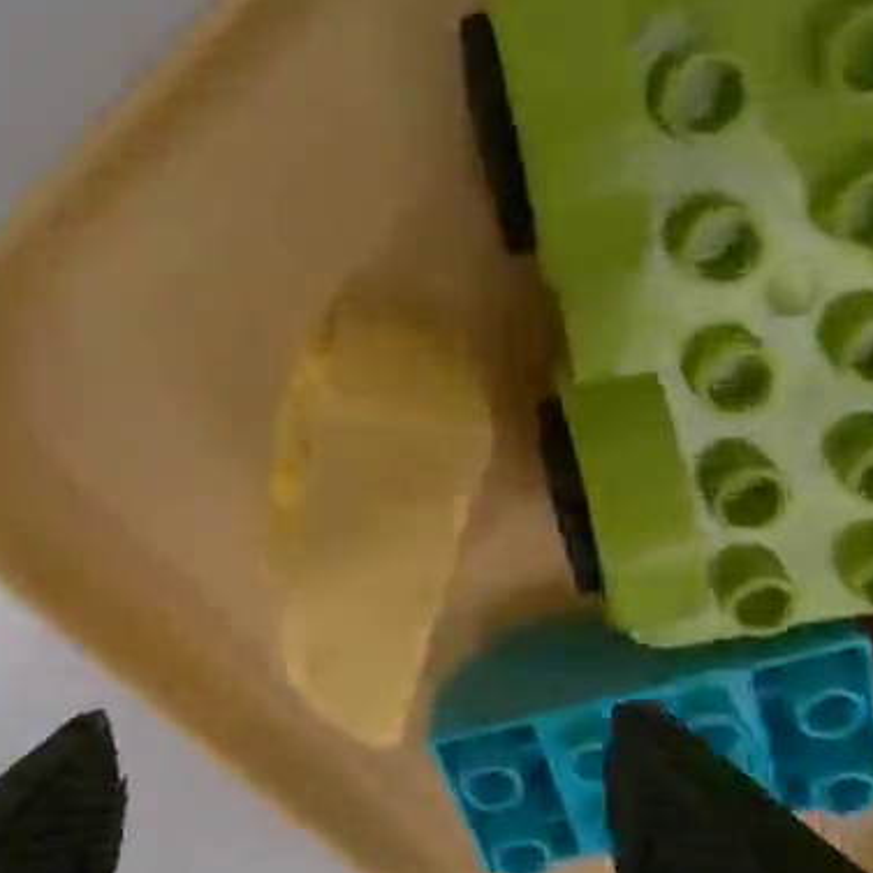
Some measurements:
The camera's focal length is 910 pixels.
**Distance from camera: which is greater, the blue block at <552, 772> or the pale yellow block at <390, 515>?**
The blue block is the more distant one.

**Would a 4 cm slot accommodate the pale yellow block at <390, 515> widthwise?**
Yes

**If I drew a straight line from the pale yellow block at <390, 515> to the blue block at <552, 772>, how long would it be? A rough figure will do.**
About 2 in.

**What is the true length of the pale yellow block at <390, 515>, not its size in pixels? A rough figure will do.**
Around 2 in, longest side.

